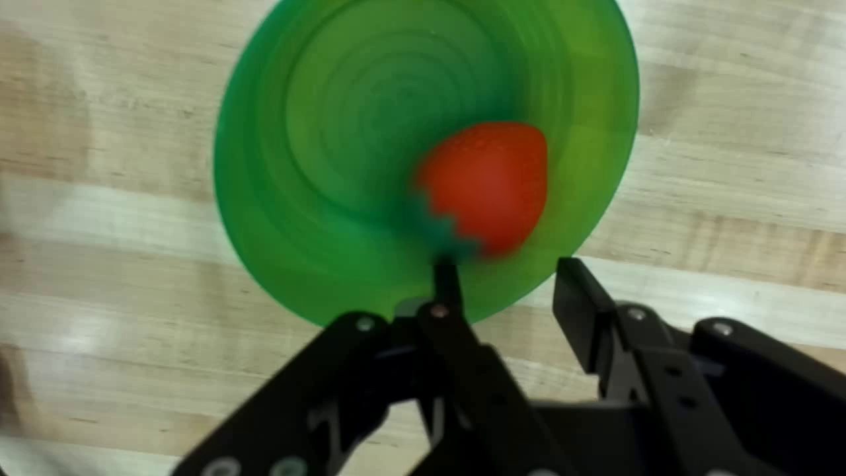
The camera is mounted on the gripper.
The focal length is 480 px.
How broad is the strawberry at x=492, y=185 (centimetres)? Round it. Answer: 4 centimetres
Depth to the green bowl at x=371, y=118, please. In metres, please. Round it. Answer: 0.18 metres
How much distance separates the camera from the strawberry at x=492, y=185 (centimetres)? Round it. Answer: 16 centimetres
